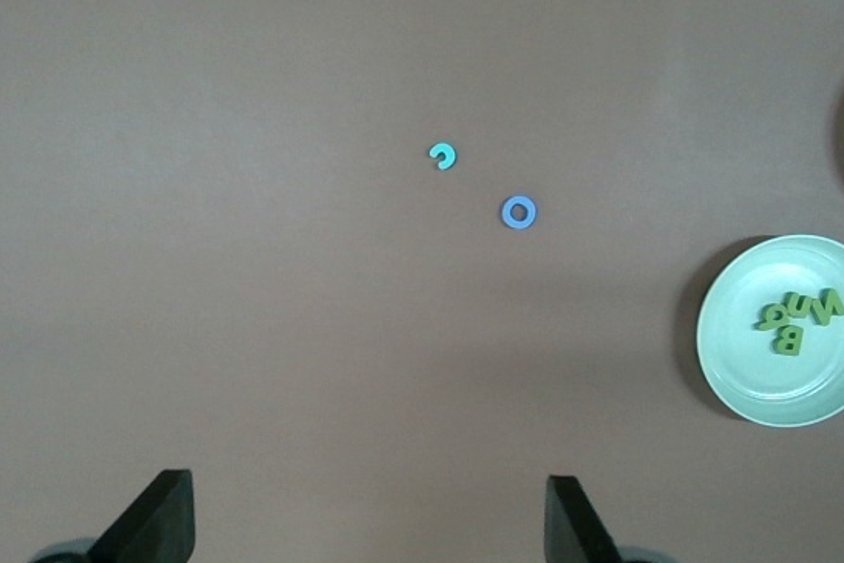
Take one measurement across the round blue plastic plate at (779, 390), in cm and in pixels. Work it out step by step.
Physical size ~ 19.8 cm
Edges: (793, 235), (793, 426)
Size in pixels = 426 - 235 = 191 px
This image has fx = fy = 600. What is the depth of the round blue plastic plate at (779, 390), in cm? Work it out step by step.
Depth = focal length * physical size / size in pixels = 600 * 19.8 / 191 = 62.2 cm
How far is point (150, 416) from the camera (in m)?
0.618
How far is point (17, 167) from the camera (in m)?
0.589
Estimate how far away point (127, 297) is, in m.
0.605
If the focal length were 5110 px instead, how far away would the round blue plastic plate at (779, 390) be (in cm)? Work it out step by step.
Depth = focal length * physical size / size in pixels = 5110 * 19.8 / 191 = 529.7 cm
